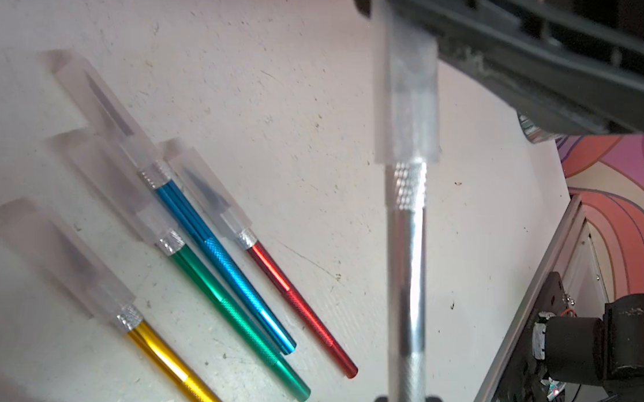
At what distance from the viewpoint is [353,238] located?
0.238 meters

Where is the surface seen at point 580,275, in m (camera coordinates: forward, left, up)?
(0.509, -0.383, -0.104)

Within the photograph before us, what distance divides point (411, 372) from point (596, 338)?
35.8 centimetres

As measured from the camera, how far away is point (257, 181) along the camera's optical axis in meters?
0.203

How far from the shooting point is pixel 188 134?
0.609 feet

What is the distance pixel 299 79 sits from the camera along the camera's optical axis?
0.229 m

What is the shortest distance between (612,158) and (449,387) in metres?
0.457

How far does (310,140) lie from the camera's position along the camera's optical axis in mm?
227

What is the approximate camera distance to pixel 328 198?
23.0cm

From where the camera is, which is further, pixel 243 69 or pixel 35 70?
pixel 243 69

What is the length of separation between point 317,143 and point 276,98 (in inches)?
1.28

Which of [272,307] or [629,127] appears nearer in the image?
[629,127]

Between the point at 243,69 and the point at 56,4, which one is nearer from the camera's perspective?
the point at 56,4

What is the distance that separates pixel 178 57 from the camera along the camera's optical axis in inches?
7.36

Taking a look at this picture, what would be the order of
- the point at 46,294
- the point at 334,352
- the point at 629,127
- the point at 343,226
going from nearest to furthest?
the point at 629,127 < the point at 46,294 < the point at 334,352 < the point at 343,226

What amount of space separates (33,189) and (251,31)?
115 mm

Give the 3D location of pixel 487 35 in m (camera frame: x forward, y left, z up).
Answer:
(0.069, -0.032, 0.030)

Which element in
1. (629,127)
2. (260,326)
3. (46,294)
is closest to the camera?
(629,127)

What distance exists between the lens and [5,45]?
0.501ft

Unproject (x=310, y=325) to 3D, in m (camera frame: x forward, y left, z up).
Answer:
(0.205, 0.004, -0.060)

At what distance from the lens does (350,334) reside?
226mm

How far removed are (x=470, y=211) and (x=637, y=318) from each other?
16.9 centimetres

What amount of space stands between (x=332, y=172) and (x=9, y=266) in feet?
0.464
